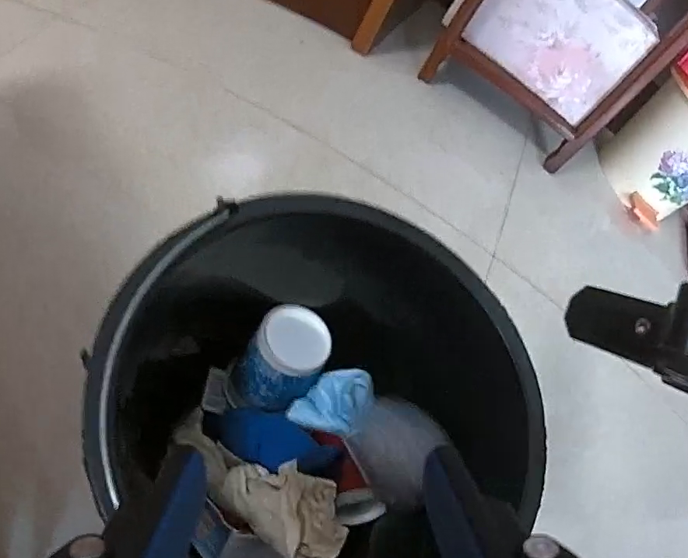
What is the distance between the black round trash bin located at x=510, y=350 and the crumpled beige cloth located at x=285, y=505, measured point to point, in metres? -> 0.159 m
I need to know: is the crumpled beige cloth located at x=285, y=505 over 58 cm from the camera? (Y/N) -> N
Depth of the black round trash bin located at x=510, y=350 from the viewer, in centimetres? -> 27.1 cm
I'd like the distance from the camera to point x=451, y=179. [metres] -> 0.696 m
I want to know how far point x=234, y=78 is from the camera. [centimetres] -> 64.1 cm
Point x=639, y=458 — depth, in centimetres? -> 60.5 cm
